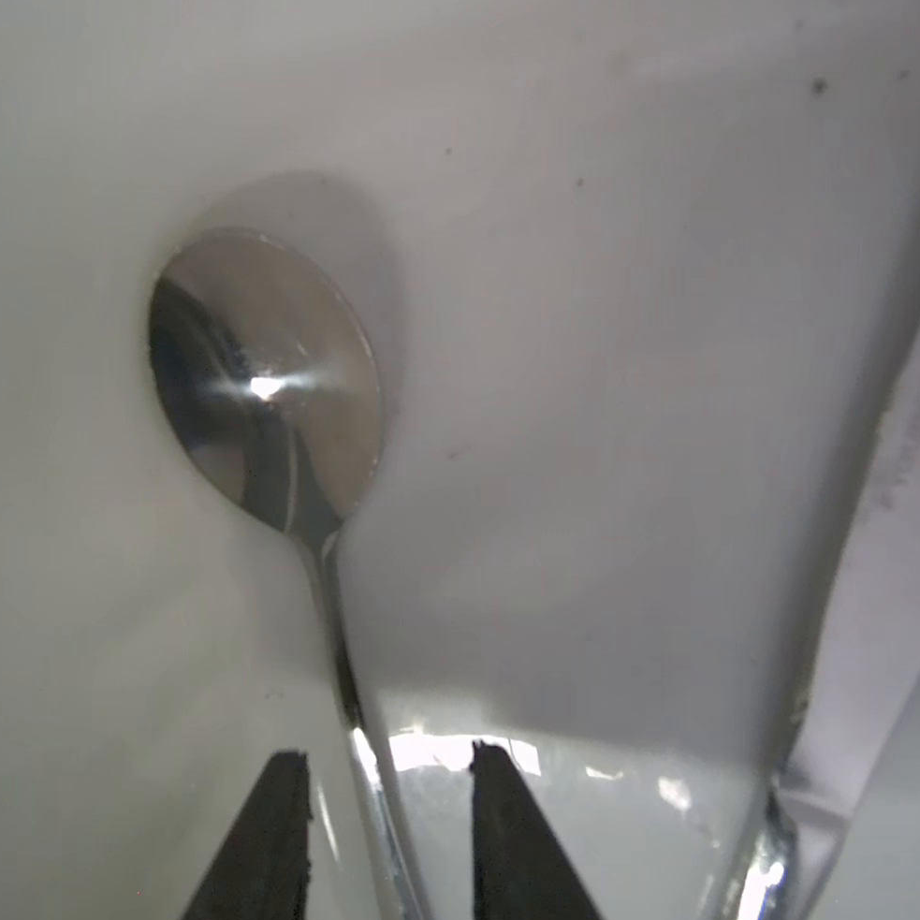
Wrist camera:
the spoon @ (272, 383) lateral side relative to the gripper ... left
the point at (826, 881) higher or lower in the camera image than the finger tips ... lower
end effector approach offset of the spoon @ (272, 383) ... 34 millimeters
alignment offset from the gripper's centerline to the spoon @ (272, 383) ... 16 millimeters to the left, then 46 millimeters up
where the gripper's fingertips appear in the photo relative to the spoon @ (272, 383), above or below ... below
